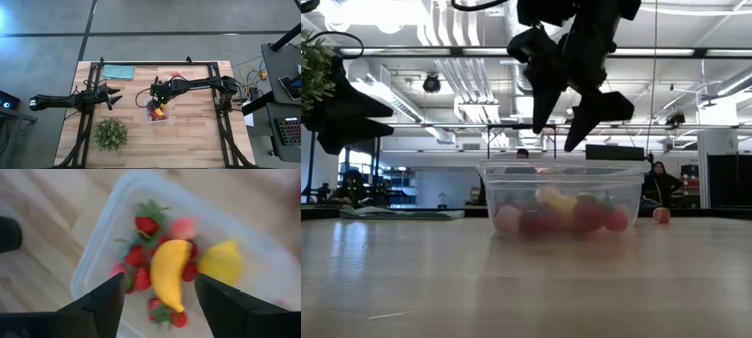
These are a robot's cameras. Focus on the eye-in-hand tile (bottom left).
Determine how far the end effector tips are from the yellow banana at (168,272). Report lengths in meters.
0.073m.
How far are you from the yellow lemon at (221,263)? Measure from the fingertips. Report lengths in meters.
0.097m.
